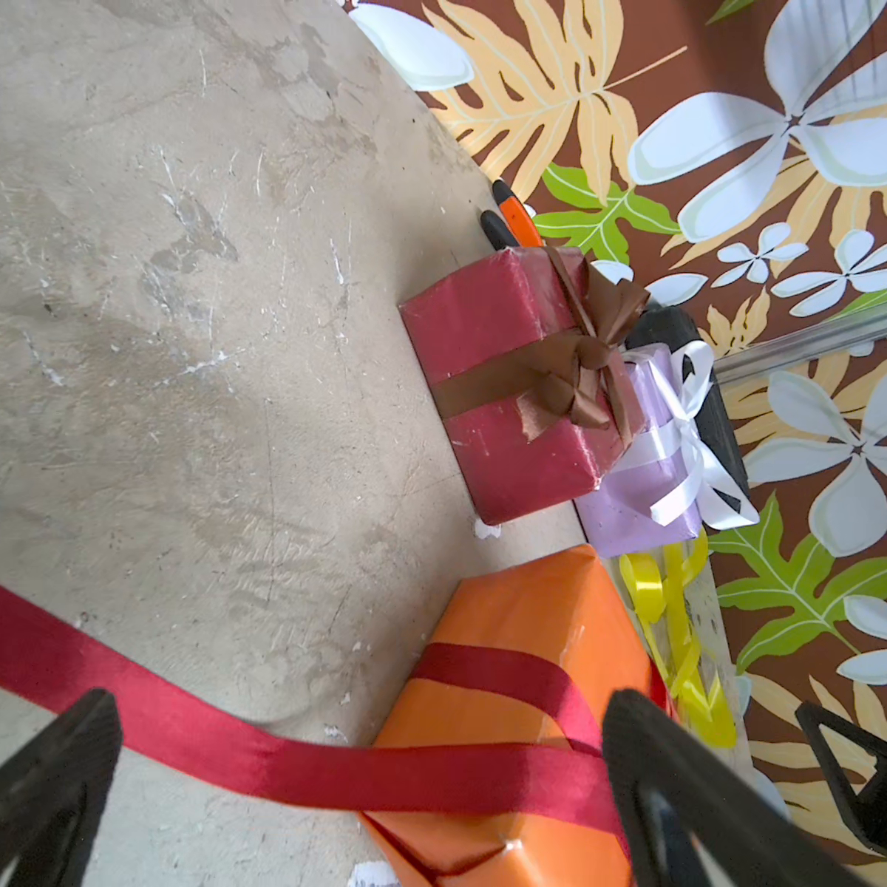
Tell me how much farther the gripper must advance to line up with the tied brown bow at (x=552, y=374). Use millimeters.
Looks like 177 millimeters.
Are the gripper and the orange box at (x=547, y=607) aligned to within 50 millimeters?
no
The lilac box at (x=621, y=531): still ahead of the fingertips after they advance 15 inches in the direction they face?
no
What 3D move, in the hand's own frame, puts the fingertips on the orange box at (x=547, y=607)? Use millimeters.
The hand-frame displacement from the fingertips to the orange box at (x=547, y=607) is 78 millimeters right, 72 millimeters down and 101 millimeters forward.
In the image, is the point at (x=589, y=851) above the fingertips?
No.
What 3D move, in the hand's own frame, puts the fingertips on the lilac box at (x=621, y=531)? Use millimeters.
The TCP reaches the lilac box at (x=621, y=531) after a tool-frame translation of 199 millimeters right, 150 millimeters down and 257 millimeters forward.
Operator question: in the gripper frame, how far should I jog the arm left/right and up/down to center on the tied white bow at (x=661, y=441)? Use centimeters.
The alignment correction needed for the tied white bow at (x=661, y=441) in gripper coordinates is 21.6 centimeters right and 7.9 centimeters down.
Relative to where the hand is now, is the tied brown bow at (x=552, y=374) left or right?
I'm going with right.
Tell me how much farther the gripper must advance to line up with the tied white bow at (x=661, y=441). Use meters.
Roughly 0.264 meters ahead of the tips.
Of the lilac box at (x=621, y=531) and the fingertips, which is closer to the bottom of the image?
The fingertips are closer to the bottom edge than the lilac box at (x=621, y=531).
